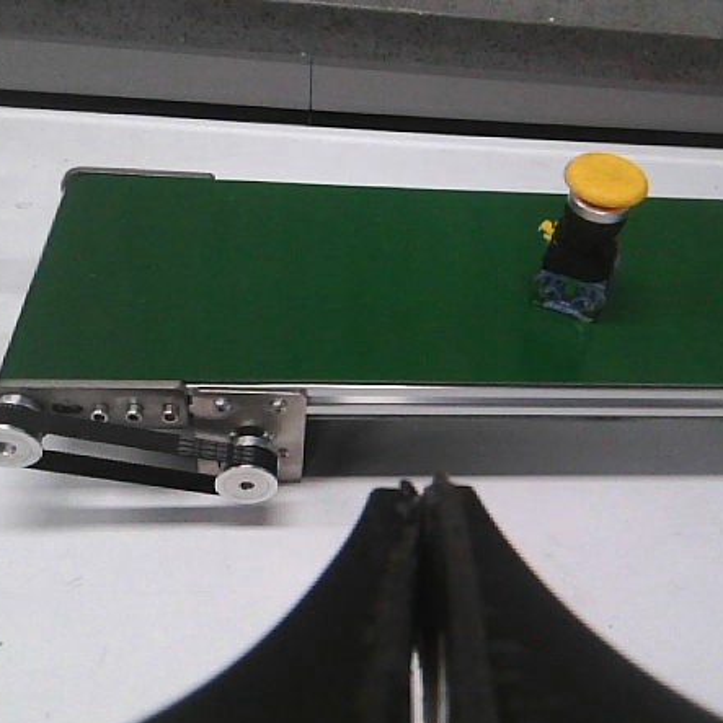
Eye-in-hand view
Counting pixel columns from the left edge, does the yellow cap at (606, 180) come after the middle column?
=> yes
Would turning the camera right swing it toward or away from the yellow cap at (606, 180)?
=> toward
